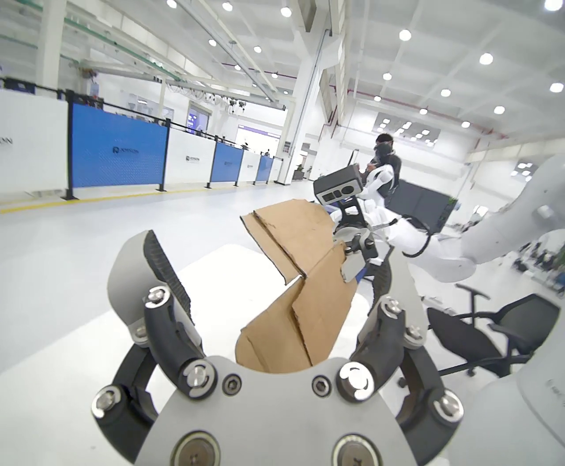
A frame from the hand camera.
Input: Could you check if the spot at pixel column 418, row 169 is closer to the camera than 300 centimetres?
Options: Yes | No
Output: No
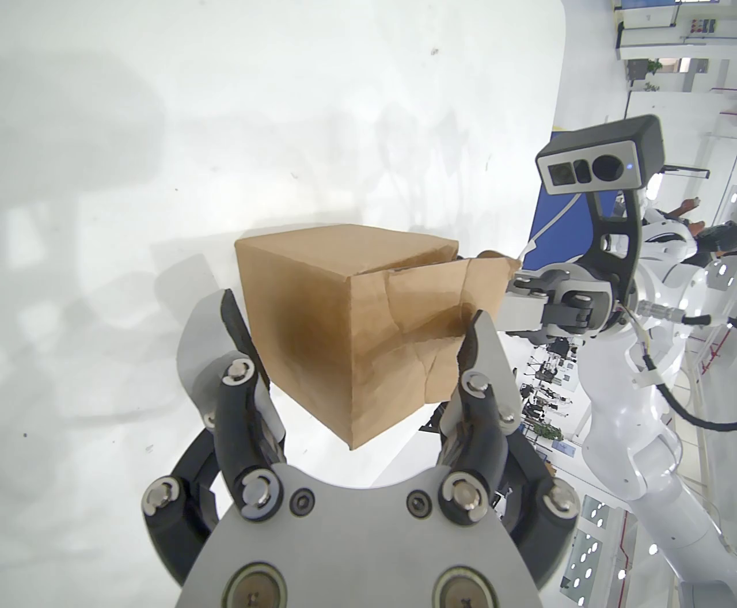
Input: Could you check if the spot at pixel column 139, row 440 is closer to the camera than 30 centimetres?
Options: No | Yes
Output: Yes
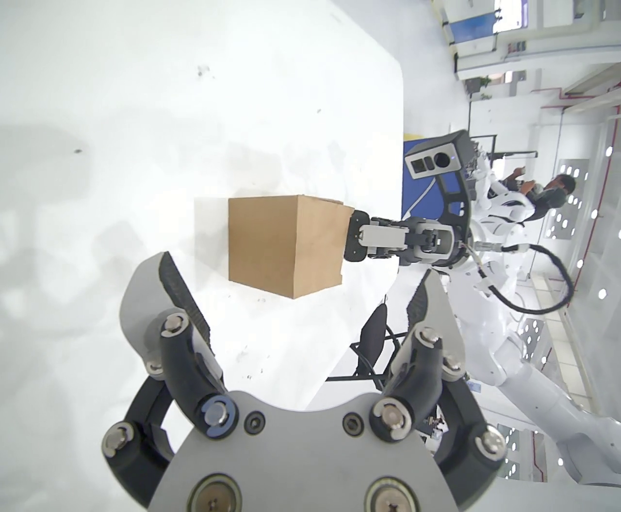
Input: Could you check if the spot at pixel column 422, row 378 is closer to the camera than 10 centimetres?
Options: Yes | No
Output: Yes
